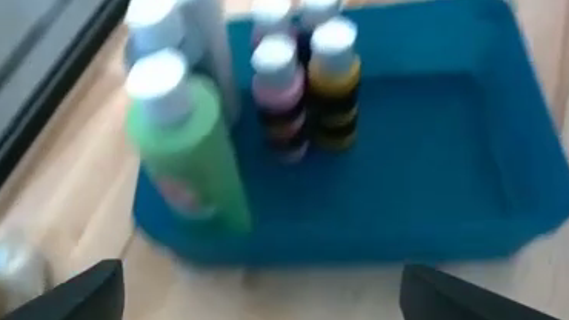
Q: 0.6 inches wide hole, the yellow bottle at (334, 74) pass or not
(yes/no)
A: no
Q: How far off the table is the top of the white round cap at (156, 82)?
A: about 6.5 inches
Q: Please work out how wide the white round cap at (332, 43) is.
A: about 1.0 inches
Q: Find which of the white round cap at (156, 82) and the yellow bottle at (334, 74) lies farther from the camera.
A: the yellow bottle
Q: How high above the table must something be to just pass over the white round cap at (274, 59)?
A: about 4.1 inches
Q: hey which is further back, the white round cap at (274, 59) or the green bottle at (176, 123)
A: the white round cap
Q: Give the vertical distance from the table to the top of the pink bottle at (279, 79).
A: about 4.0 inches
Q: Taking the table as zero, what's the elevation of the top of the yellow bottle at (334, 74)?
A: about 4.0 inches
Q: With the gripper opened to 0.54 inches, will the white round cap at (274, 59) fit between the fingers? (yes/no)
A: no
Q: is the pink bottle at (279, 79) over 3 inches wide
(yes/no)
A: no
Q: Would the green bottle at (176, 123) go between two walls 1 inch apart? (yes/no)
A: no
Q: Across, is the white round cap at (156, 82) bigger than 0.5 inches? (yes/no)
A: yes
